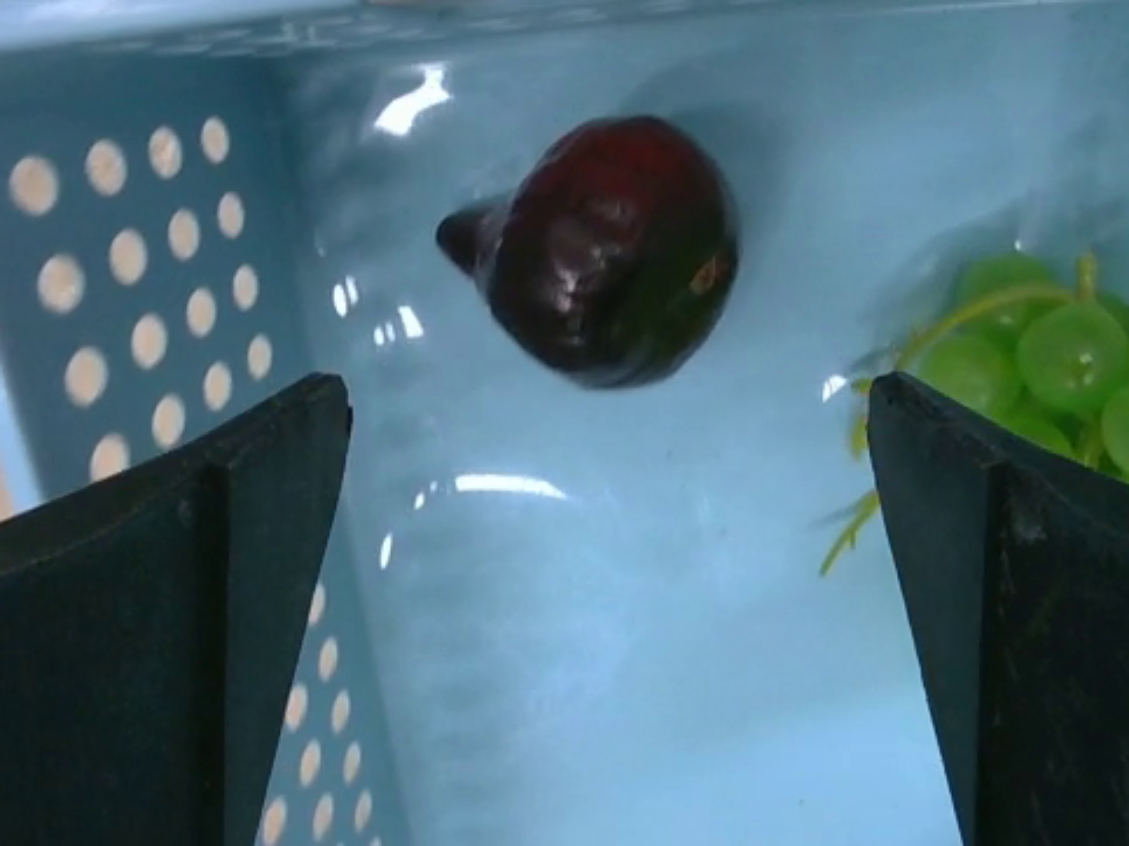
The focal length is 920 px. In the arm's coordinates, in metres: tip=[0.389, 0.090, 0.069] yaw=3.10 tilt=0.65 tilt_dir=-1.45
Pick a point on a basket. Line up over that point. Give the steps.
Basket: at (190, 146)
Where the gripper would land: (614, 374)
Error right in the image ≈ -0.079 m
Error up in the image ≈ 0.039 m
Image right, in the arm's axes = (cos(yaw), sin(yaw)) = (cos(3.10), sin(3.10)) = (-0.999, 0.042)
Image up, in the arm's axes = (-sin(yaw), cos(yaw)) = (-0.042, -0.999)
Move = error right × image right + error up × image up = -0.079 × (-0.999, 0.042) + 0.039 × (-0.042, -0.999) = (0.077, -0.042) m
Target = tip + move = (0.389, 0.090) + (0.077, -0.042) = (0.466, 0.048) m
Length of the move = √(0.077² + (-0.042)²) = 0.088 m
Already lined up (within 0.02 m)? 0.088 ≥ 0.02, so no
